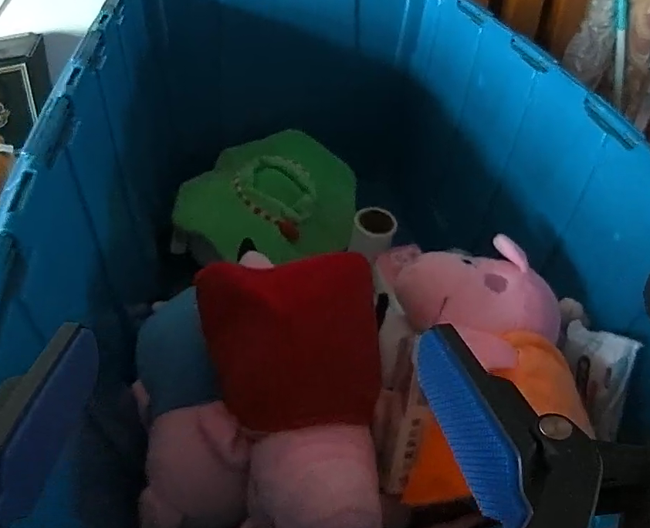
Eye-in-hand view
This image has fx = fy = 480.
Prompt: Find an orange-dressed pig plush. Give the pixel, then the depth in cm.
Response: <477, 297>, 29.5 cm

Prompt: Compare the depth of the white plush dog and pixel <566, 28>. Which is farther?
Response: white plush dog not found

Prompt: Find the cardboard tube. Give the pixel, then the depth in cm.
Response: <377, 224>, 51.5 cm

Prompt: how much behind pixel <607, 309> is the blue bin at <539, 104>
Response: 5.8 cm

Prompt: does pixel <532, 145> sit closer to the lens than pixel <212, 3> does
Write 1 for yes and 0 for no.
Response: 1

